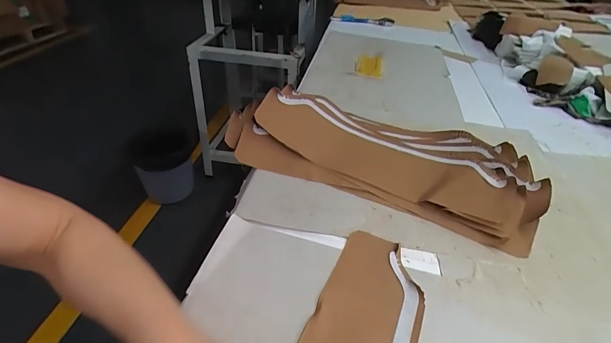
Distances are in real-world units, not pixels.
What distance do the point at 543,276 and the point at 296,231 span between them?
1.033ft

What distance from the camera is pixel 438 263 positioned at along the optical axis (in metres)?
0.424

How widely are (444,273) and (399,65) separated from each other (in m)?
0.739

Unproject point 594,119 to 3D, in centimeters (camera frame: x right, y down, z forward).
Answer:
(66.7, -12.1, 78.1)

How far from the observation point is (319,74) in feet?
2.939

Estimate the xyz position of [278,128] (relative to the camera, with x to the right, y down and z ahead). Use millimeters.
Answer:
(-43, -69, 543)

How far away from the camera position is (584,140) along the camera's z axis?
0.722m

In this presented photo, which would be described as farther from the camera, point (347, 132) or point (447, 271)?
point (347, 132)

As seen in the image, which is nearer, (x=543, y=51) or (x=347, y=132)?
(x=347, y=132)

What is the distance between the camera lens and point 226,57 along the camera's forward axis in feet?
4.498

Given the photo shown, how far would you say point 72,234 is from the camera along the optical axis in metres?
0.305

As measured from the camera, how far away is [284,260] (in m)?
0.402

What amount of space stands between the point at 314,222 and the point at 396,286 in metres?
0.131

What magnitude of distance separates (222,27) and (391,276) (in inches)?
71.48

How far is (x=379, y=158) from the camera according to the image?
551 mm

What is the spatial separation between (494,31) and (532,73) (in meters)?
0.418

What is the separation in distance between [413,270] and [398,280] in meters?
0.032

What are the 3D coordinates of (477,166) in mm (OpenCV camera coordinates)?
(258, -8, 507)

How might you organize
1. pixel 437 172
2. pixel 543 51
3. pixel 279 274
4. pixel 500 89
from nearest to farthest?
pixel 279 274, pixel 437 172, pixel 500 89, pixel 543 51

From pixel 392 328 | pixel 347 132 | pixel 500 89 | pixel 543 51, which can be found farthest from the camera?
pixel 543 51

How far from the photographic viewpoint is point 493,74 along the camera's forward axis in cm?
99.1

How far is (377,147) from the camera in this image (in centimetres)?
57.0

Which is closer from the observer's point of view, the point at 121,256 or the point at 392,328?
the point at 121,256
